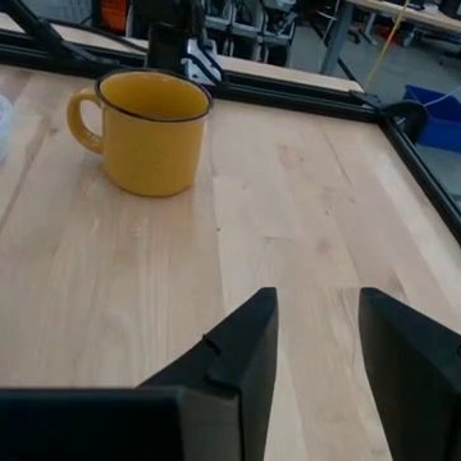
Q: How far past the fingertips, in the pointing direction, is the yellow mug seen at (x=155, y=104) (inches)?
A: 15
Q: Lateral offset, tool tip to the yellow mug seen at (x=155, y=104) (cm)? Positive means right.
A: -14
